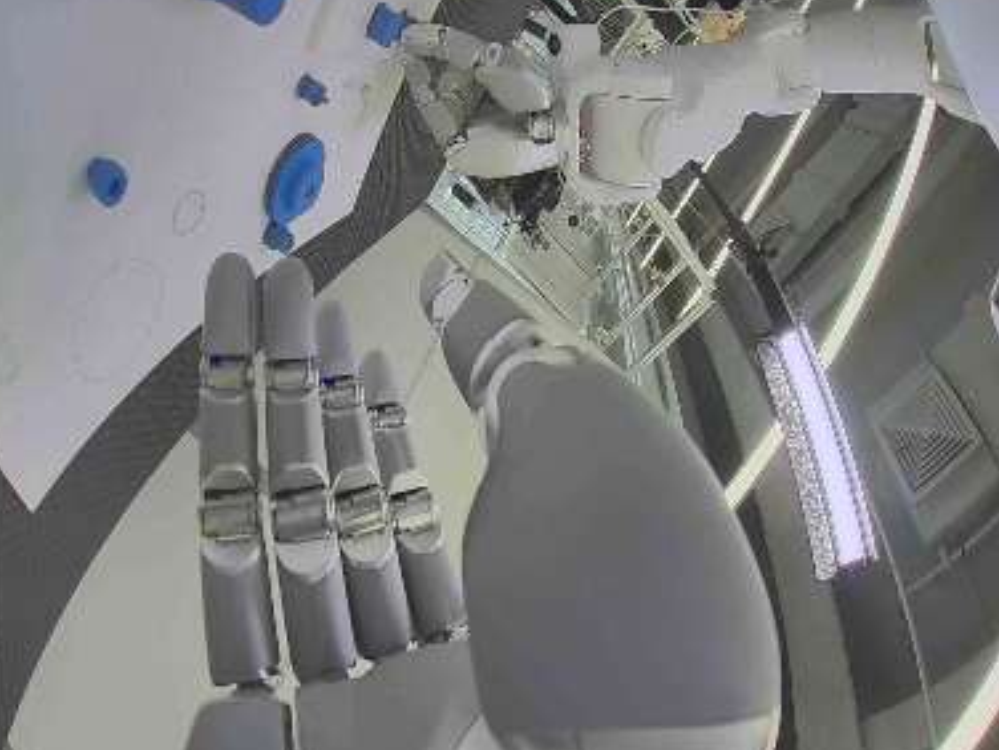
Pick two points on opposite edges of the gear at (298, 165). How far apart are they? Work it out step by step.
Physical size ≈ 5.9 cm
Opposite edges: (284, 223), (307, 133)
Size in the image = sqrt((307 - 284)^2 + (223 - 133)^2) = 93 px
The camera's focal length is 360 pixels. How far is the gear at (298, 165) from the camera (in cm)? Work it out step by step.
Distance from the camera = focal length * physical size / size in the image = 360 * 5.9 / 93 = 22.8 cm
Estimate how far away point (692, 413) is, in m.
2.544
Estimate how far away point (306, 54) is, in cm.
16.6
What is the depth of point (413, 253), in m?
1.309
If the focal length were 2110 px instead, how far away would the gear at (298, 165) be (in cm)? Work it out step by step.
Distance from the camera = focal length * physical size / size in the image = 2110 * 5.9 / 93 = 133.9 cm
